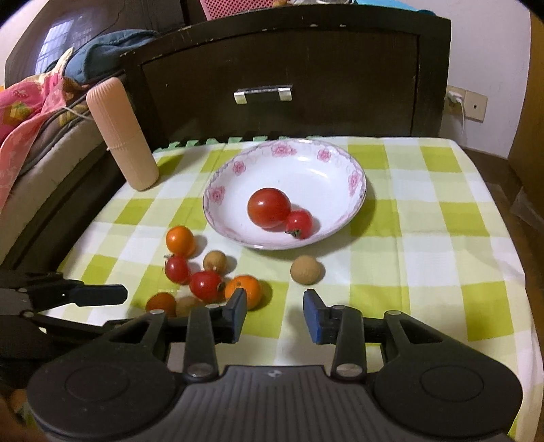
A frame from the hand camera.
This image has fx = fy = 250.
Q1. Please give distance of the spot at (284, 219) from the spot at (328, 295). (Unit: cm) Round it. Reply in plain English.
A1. About 8 cm apart.

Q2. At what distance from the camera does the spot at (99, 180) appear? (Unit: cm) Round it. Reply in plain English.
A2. Depth: 37 cm.

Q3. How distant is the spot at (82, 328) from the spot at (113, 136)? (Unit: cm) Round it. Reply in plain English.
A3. ~28 cm

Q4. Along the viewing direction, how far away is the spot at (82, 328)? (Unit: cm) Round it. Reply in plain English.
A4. I'd estimate 11 cm.

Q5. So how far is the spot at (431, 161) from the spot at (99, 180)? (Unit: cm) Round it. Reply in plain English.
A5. Roughly 54 cm in a straight line.

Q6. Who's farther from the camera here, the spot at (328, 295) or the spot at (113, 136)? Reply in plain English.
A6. The spot at (113, 136), it's more distant.

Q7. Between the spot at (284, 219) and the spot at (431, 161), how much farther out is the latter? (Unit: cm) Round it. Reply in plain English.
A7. 5 cm.

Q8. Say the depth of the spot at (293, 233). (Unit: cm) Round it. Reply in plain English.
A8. Around 24 cm.

